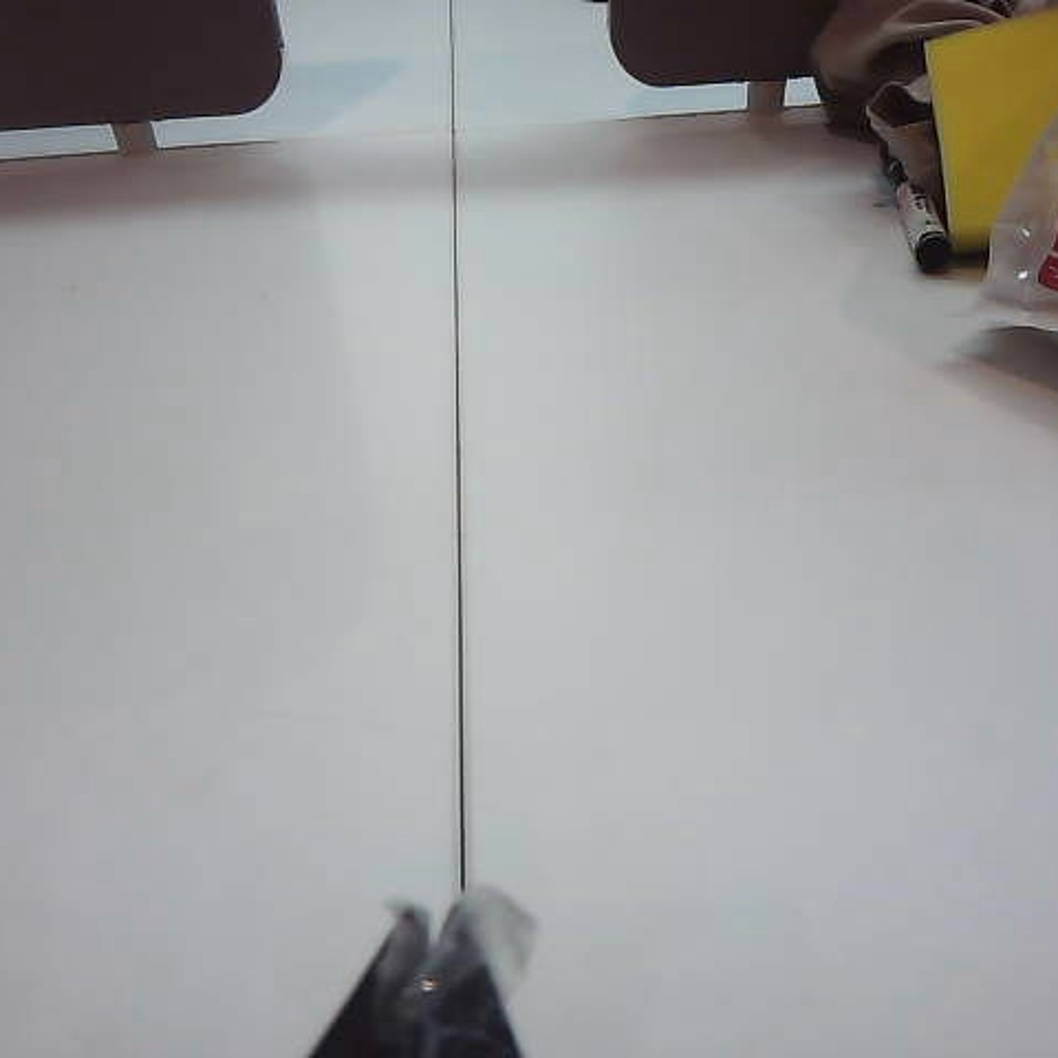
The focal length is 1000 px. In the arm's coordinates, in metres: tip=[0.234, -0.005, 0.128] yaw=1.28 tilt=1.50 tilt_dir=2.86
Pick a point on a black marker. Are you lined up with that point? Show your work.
Black marker: pixel (924, 230)
Spot straight below the gripper: below the image
Gap right in the image ≈ 0.177 m
Gap up in the image ≈ 0.404 m
Image right, in the arm's axes = (cos(yaw), sin(yaw)) = (cos(1.28), sin(1.28)) = (0.287, 0.958)
Image up, in the arm's axes = (-sin(yaw), cos(yaw)) = (-0.958, 0.287)
Move = gap right × image right + gap up × image up = 0.177 × (0.287, 0.958) + 0.404 × (-0.958, 0.287) = (-0.336, 0.286) m
Target = tip + move = (0.234, -0.005) + (-0.336, 0.286) = (-0.102, 0.281) m
Length of the move = √((-0.336)² + 0.286²) = 0.441 m
Lined up (within 0.02 m)? 0.441 ≥ 0.02, so no
